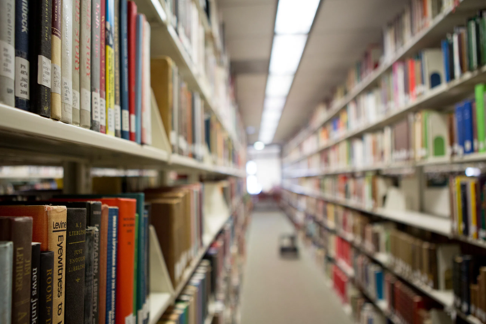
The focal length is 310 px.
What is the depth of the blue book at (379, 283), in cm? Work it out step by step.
Opposite edges: (379, 270), (379, 299)
True size ≈ 24.8 cm
Size in pixels = 299 − 270 = 29 px
Distance from the camera = focal length × true size / size in pixels = 310 × 24.8 / 29 = 265.1 cm
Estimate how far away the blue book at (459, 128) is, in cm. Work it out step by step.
Opposite edges: (458, 102), (460, 154)
True size ≈ 26.9 cm
Size in pixels = √((460 − 458)² + (154 − 102)²) = 52 px
Distance from the camera = focal length × true size / size in pixels = 310 × 26.9 / 52 = 160.4 cm
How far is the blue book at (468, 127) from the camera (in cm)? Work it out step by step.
Opposite edges: (467, 100), (468, 153)
True size ≈ 26.3 cm
Size in pixels = √((468 − 467)² + (153 − 100)²) = 53 px
Distance from the camera = focal length × true size / size in pixels = 310 × 26.3 / 53 = 153.8 cm
